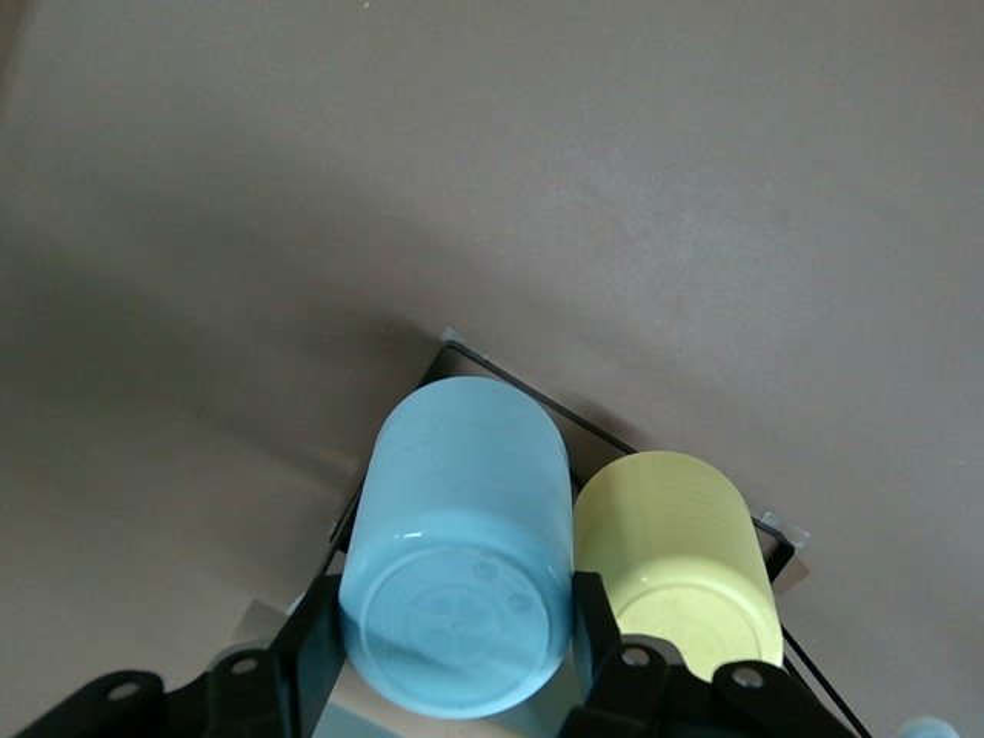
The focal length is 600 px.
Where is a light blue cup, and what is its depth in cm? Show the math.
Location: (455, 580)
Edges: (349, 547), (571, 547)
Size in the image = 571 - 349 = 222 px
Real size ≈ 5.4 cm
Distance from the camera = focal length * real size / size in the image = 600 * 5.4 / 222 = 14.6 cm
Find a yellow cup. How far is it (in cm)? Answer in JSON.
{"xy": [664, 529], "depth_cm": 19.9}
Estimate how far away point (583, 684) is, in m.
0.130
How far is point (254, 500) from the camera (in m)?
0.331
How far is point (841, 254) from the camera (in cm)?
30.6
